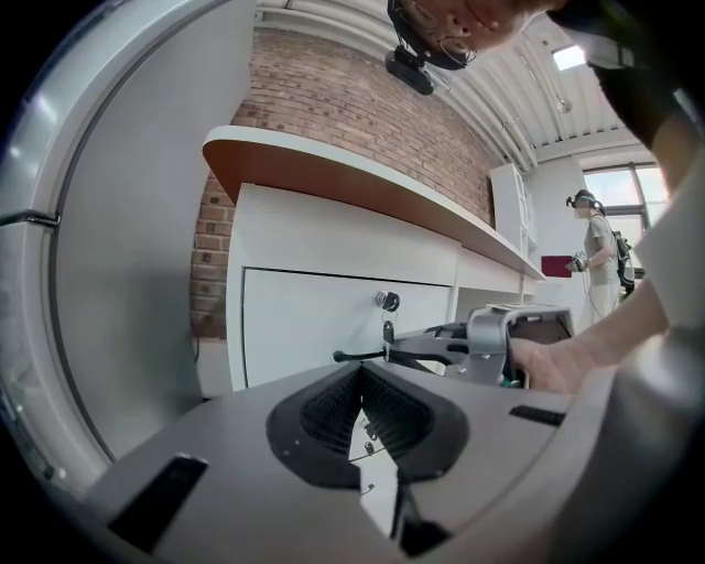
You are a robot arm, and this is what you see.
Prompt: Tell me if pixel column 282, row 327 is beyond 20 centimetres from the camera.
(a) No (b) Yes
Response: (a) No

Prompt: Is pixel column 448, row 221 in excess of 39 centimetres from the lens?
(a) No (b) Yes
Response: (a) No

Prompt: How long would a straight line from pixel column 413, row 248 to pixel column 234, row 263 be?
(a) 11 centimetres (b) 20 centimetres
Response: (b) 20 centimetres

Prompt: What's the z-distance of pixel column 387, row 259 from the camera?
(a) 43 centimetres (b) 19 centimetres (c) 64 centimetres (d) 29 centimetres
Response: (b) 19 centimetres

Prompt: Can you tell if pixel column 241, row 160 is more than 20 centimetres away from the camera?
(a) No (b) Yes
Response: (a) No

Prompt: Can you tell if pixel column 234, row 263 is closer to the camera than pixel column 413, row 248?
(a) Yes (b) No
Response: (a) Yes

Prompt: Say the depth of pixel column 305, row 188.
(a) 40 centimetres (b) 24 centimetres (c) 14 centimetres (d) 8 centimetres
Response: (c) 14 centimetres

